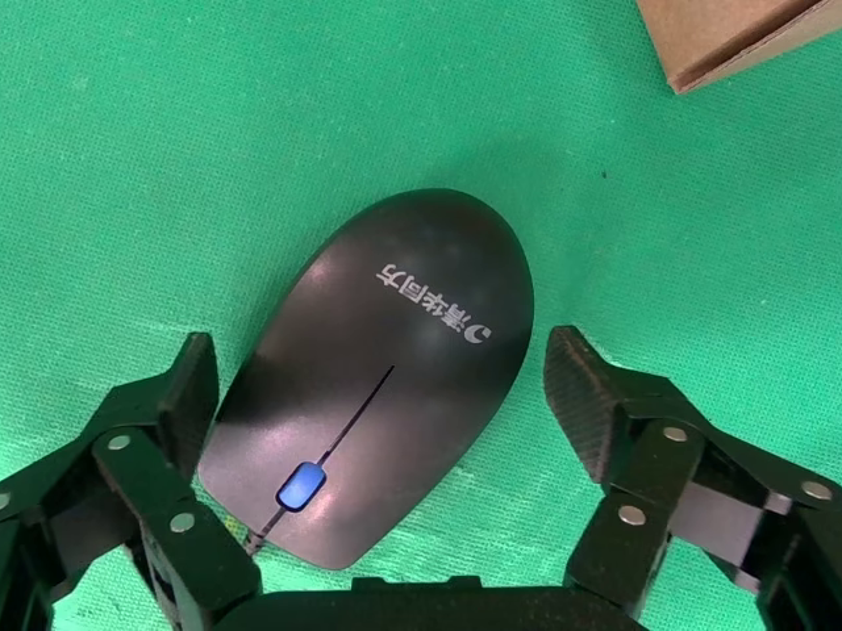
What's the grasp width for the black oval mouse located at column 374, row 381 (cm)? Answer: Roughly 6.0 cm.
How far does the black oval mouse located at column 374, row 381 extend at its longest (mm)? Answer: I make the black oval mouse located at column 374, row 381 about 101 mm.
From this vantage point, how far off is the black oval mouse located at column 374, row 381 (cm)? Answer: The camera is 13.8 cm from the black oval mouse located at column 374, row 381.
